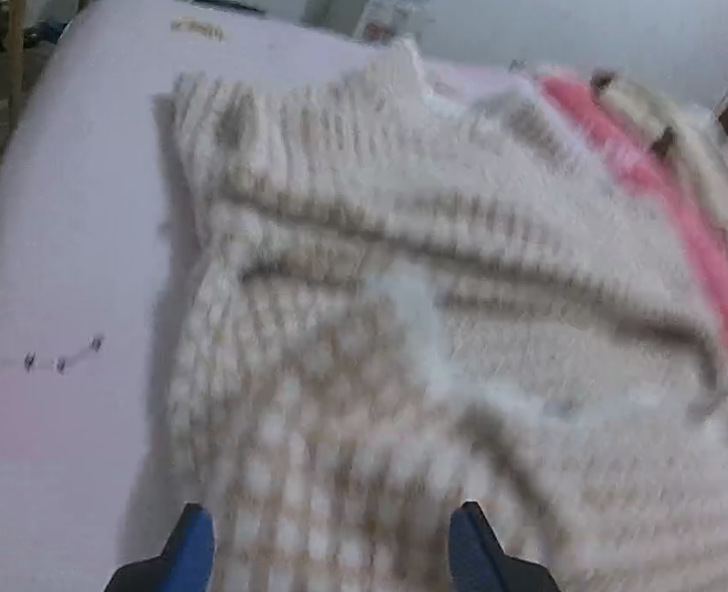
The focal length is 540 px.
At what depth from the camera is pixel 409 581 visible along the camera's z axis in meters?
0.144

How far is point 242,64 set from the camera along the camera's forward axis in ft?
1.447

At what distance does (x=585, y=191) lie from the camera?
0.442m

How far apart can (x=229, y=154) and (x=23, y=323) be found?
0.450ft

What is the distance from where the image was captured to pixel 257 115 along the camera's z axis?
295 mm

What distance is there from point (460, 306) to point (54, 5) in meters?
1.657

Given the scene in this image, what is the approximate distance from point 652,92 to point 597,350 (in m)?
0.629

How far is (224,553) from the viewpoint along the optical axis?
0.136 meters

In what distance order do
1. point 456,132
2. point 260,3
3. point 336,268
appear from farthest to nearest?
point 260,3 → point 456,132 → point 336,268

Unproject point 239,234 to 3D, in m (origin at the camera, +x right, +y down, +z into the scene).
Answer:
(-0.056, -0.029, 0.238)

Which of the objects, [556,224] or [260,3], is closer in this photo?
[556,224]

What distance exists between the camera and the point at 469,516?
103mm

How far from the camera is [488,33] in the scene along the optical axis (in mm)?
1824

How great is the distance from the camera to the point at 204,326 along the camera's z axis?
212 millimetres

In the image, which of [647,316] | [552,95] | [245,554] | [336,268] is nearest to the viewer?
[245,554]

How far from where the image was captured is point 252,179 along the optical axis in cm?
25.0

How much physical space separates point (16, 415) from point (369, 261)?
178mm

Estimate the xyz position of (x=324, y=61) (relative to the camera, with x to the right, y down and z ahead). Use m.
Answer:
(-0.037, -0.250, 0.527)

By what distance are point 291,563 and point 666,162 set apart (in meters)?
0.759

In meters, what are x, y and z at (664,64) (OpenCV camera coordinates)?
(1.471, -1.196, 2.160)

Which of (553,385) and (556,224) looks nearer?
(553,385)

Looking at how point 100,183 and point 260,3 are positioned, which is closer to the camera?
point 100,183

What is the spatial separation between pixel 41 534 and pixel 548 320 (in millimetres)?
278
